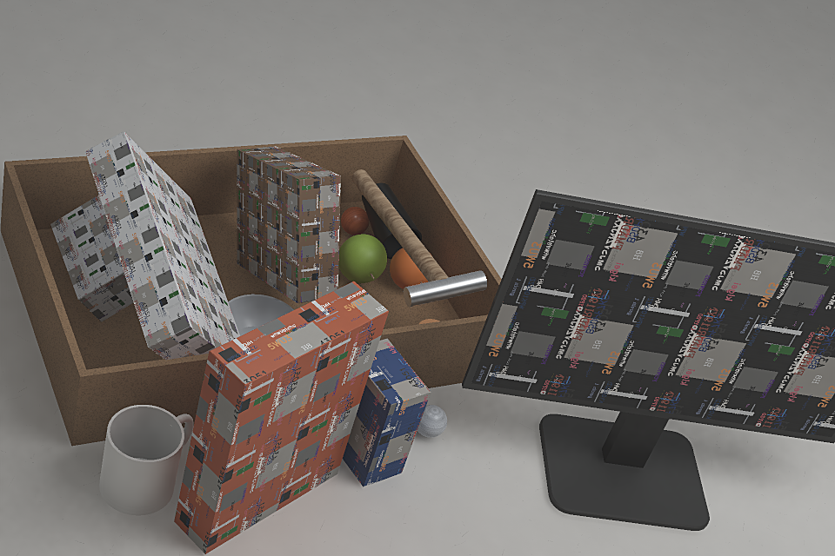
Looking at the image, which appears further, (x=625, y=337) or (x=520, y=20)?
(x=520, y=20)

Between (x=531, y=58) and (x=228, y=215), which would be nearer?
(x=228, y=215)

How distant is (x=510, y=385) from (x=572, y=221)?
0.27 meters

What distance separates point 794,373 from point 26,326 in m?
0.98

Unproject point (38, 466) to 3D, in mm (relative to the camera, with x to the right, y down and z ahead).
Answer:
(-443, 221, 1600)

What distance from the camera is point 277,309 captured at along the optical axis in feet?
6.09

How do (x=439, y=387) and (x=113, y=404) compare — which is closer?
(x=113, y=404)

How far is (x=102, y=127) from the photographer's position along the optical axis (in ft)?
6.93

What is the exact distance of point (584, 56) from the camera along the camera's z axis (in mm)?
2652

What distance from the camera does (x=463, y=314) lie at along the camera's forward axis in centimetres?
196.6

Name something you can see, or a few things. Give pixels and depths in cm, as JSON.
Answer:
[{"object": "ball", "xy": [355, 221], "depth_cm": 203.1}, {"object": "mug", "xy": [147, 442], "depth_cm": 162.3}]

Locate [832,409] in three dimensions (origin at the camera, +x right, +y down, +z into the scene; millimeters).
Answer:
(532, 169, 1752)

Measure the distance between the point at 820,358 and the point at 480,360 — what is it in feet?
1.38

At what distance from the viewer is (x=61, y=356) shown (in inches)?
64.31

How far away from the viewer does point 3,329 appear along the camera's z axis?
1.75 m

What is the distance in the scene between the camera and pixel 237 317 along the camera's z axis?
1.84 metres

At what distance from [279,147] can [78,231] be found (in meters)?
0.33

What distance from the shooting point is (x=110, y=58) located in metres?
2.25
